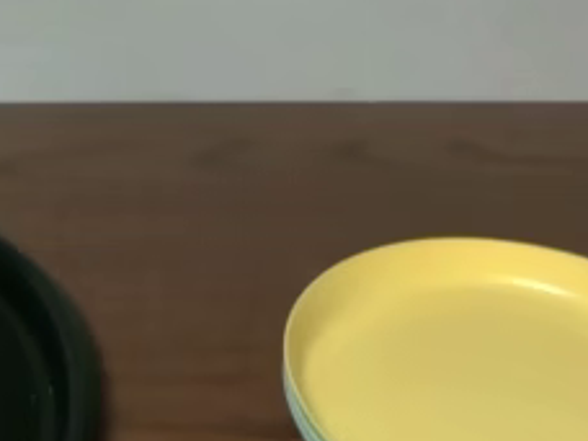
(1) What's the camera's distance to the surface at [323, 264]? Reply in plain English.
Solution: I'd say 441 mm.
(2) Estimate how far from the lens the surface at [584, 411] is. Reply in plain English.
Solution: The camera is 349 mm from the surface at [584, 411].
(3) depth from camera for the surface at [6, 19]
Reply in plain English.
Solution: That's 566 mm.
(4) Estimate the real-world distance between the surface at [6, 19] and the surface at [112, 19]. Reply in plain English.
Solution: Just about 75 mm.
